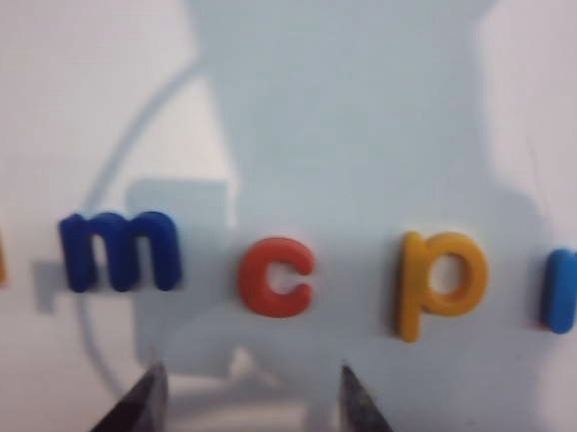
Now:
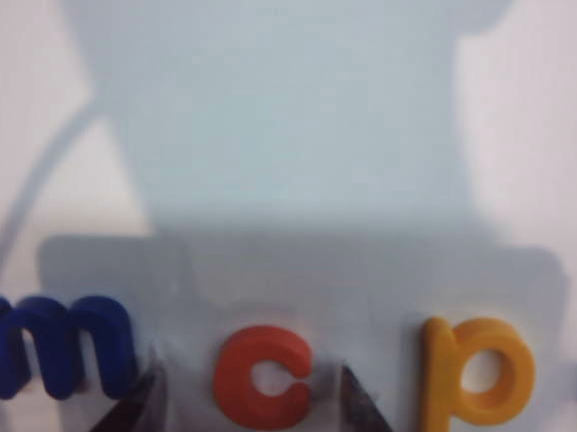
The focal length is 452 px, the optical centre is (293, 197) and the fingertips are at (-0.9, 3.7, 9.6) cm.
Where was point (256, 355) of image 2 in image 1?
[272, 255]
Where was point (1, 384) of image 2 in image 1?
[77, 278]
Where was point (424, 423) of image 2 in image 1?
[400, 314]
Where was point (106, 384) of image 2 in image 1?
[157, 279]
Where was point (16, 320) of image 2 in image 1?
[92, 227]
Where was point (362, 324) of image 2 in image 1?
[353, 236]
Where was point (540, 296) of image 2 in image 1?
[494, 214]
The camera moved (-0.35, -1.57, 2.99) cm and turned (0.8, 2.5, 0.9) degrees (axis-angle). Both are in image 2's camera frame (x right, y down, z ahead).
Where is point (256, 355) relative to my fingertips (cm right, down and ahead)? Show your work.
In image 1: (272, 255)
Lens distortion: small
Corrected for the turn = (272, 255) rotated by (-0.8, -2.5, -0.9) degrees = (253, 262)
Disparity in y = 262 - 355 = -93 px
Pixels from centre = 262 - 197 = 65 px
Depth = (focal length * move down - pixels from centre * move ahead) / disparity = (452 * (-1.57) - 65 * 2.99) / (-93) = (-709.64 - 194.35) / (-93) = -903.99 / (-93) = 9.7 cm
Right of the camera = (x - centre x) * depth / focal length = (256 - 293) * 9.7 / 452 = -0.8 cm
Down from the camera = (y - centre y) * depth / focal length = (355 - 197) * 9.7 / 452 = 3.4 cm
Offset = (right, down, depth) - fingertips = (-0.8, 3.4, 9.7) - (-0.9, 3.7, 9.6) = (0.1, -0.3, 0.1) cm
Between the fingers? yes
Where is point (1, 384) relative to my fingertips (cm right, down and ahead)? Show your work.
In image 1: (77, 278)
Lens distortion: small
Corrected for the turn = (77, 278) rotated by (-0.8, -2.5, -0.9) degrees = (53, 290)
Disparity in y = 290 - 384 = -94 px
Pixels from centre = 290 - 197 = 93 px
Depth = (focal length * move down - pixels from centre * move ahead) / disparity = (452 * (-1.57) - 93 * 2.99) / (-94) = (-709.64 - 278.07) / (-94) = -987.71 / (-94) = 10.5 cm
Right of the camera = (x - centre x) * depth / focal length = (1 - 293) * 10.5 / 452 = -6.8 cm
Down from the camera = (y - centre y) * depth / focal length = (384 - 197) * 10.5 / 452 = 4.3 cm
Offset = (right, down, depth) - fingertips = (-6.8, 4.3, 10.5) - (-0.9, 3.7, 9.6) = (-5.9, 0.6, 0.9) cm
Between the fingers? no
